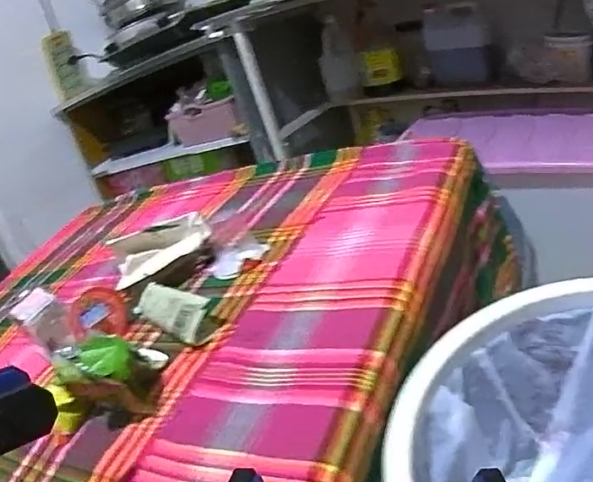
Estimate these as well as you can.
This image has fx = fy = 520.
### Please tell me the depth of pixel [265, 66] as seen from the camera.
About 48.4 in.

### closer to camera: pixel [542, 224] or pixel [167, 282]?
Pixel [167, 282].

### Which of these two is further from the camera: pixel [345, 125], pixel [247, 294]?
Pixel [345, 125].

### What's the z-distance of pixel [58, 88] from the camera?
About 59.7 in.

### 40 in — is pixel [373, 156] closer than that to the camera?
Yes.

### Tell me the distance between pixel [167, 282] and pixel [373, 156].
About 9.9 in.

